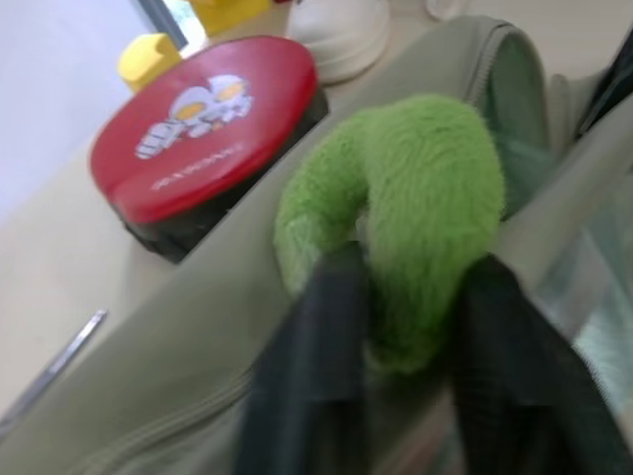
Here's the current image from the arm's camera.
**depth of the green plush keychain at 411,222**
about 7.8 cm

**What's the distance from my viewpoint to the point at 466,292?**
about 7.3 cm

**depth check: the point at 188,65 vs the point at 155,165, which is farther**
the point at 188,65

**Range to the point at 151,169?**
about 34.7 cm

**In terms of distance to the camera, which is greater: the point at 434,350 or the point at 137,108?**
the point at 137,108

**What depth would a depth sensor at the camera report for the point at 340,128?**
about 10.8 cm

